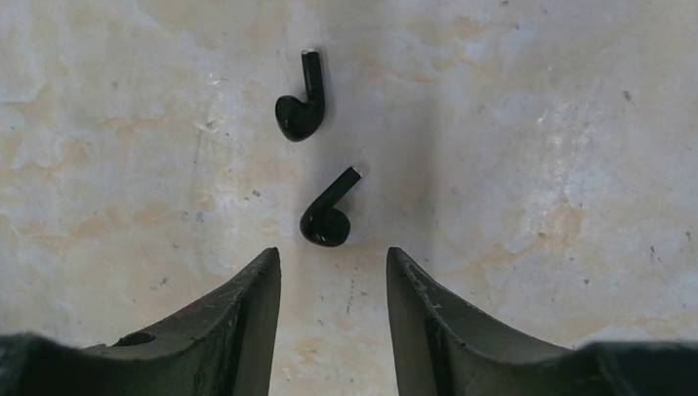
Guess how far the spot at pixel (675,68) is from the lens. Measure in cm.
12.8 cm, roughly.
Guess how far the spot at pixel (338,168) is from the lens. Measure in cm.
15.8 cm, roughly.
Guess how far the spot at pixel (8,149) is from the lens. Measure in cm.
18.4 cm, roughly.
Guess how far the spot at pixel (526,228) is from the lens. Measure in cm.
15.1 cm, roughly.
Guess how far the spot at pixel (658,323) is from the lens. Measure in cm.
15.2 cm, roughly.
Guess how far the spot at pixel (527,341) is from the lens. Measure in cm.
7.4 cm, roughly.
